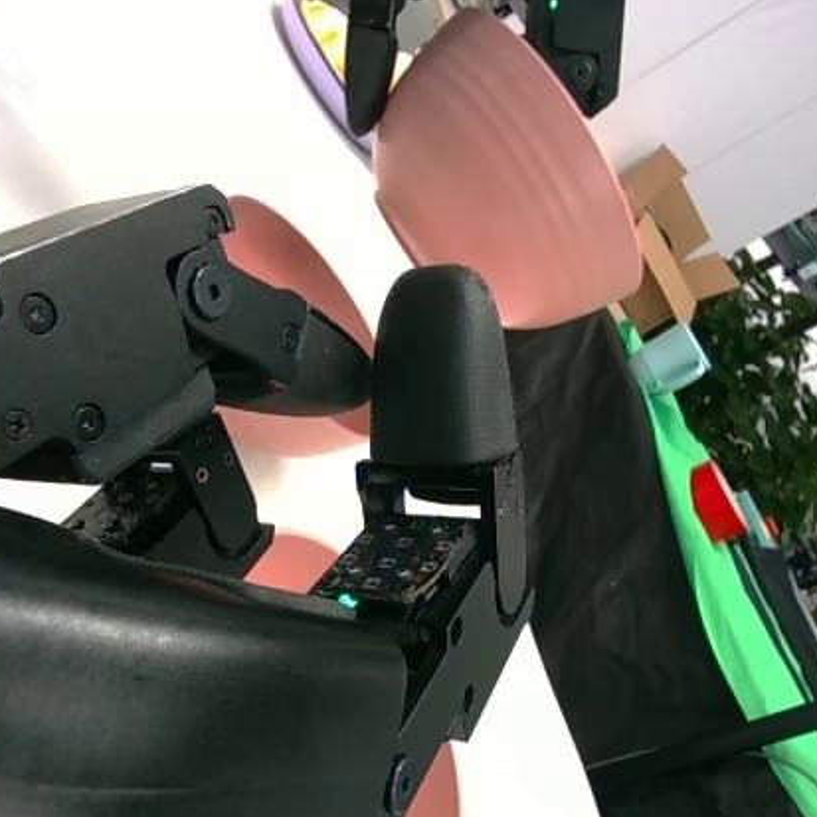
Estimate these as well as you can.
The pink bowl seen at 499,182, when compared with the green cloth seen at 762,681 in the photo, sits on the left.
Pushing the pink bowl seen at 499,182 to the green cloth seen at 762,681 moves it, in depth from the camera, farther
The vertical direction in the picture that takes the pink bowl seen at 499,182 to the green cloth seen at 762,681 is down.
